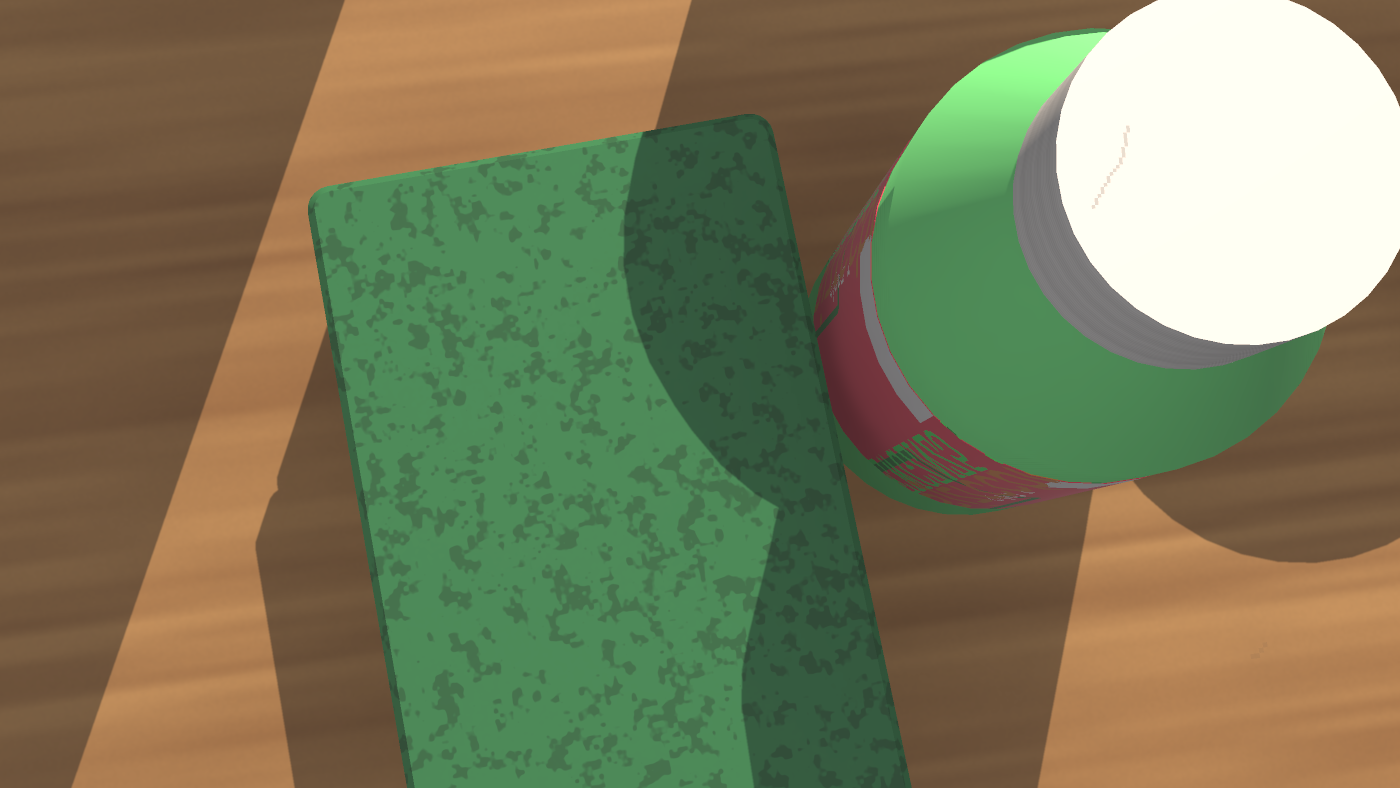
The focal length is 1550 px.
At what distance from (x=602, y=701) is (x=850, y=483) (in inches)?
2.18

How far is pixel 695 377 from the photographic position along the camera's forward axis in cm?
18.7

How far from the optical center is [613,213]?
0.19 metres

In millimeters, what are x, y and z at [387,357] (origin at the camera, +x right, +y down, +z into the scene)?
(-37, -4, 185)

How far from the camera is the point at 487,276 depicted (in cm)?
18.7

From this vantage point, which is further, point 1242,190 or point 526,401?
point 526,401

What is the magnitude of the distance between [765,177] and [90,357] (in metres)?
0.10

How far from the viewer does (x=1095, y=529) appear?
221 mm

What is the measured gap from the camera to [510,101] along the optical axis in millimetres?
223

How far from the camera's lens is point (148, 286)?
216mm

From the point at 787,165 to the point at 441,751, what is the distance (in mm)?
97

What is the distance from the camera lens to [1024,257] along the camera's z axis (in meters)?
0.14

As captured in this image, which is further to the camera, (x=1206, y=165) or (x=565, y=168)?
(x=565, y=168)

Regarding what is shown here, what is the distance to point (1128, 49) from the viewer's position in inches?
5.00

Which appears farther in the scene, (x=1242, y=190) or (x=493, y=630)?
(x=493, y=630)

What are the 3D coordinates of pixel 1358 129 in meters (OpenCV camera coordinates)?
(0.054, -0.022, 0.128)

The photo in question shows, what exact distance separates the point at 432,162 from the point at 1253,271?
0.13 metres
